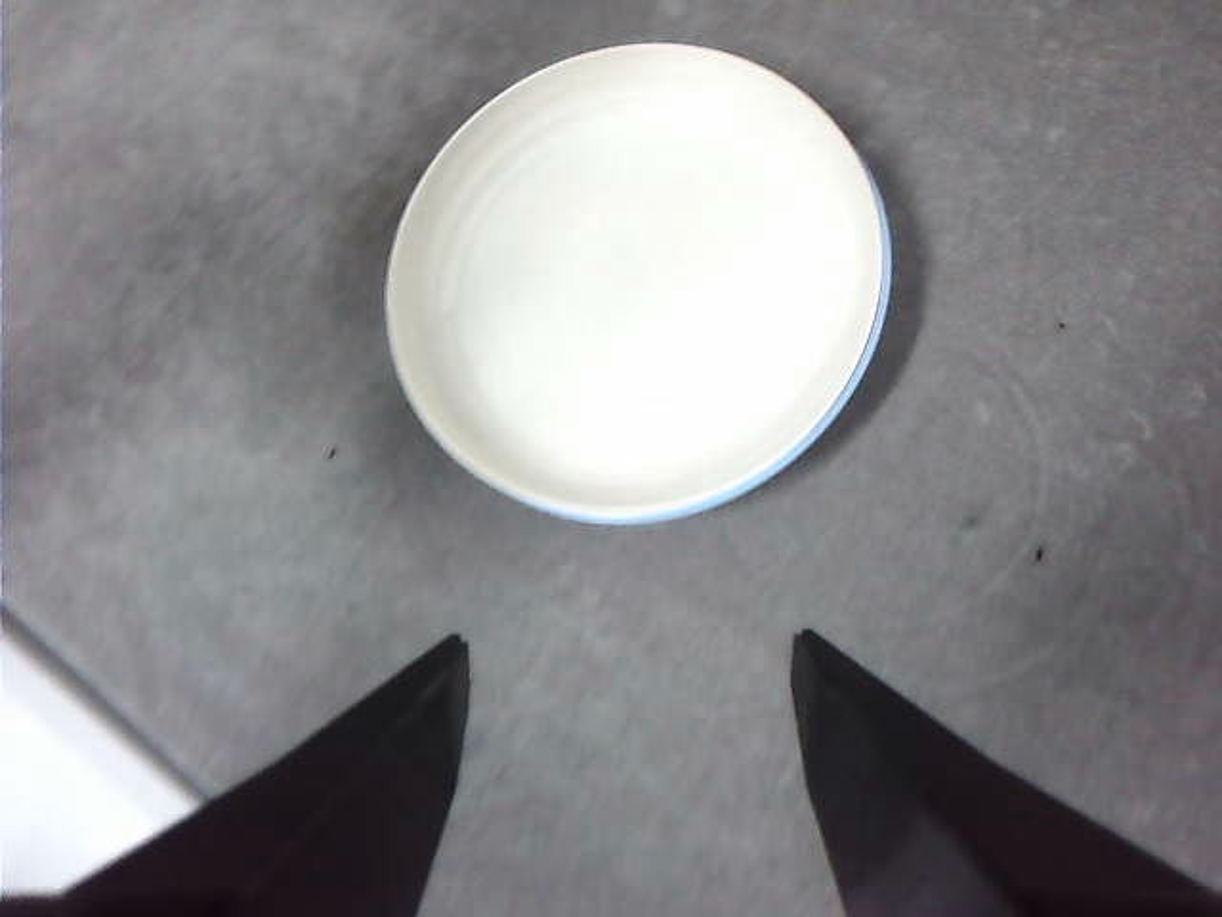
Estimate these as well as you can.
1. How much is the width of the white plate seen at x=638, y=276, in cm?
20.0 cm
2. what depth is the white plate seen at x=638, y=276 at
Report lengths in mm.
372 mm
